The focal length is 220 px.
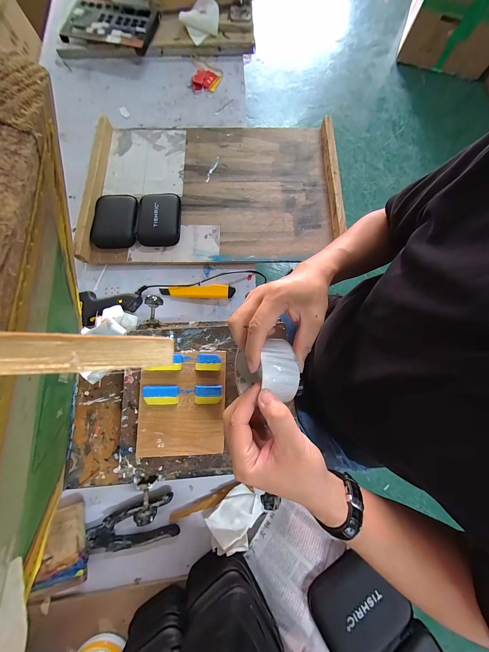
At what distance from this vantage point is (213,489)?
40.3 cm

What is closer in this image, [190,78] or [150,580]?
[150,580]

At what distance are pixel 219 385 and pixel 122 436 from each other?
17.3cm

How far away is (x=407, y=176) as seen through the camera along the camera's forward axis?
4.649 ft

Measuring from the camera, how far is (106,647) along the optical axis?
0.328 m

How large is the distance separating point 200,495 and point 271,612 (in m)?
0.194

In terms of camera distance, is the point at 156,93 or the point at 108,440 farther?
the point at 156,93

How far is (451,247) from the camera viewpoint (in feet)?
0.660

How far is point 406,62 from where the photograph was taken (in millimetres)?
1594

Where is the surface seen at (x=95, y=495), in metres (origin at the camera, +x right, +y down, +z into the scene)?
(-0.273, 0.311, 0.399)

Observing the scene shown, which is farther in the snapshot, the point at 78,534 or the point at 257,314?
the point at 78,534

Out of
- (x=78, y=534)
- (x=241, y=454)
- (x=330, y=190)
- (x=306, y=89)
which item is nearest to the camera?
(x=241, y=454)

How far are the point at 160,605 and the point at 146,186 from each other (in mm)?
814

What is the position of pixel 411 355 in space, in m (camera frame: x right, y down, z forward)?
(0.166, 0.029, 0.217)

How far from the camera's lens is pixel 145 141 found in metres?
0.572

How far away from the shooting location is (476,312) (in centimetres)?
16.9

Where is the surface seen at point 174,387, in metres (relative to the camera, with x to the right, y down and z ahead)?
(-0.114, 0.100, 0.354)

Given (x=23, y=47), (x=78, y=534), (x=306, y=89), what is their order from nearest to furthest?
(x=78, y=534), (x=23, y=47), (x=306, y=89)

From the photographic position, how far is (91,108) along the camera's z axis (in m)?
0.605

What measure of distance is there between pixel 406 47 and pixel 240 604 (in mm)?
2898

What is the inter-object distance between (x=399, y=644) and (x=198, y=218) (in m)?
0.812

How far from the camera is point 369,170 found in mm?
1387

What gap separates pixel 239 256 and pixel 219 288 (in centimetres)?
9.2
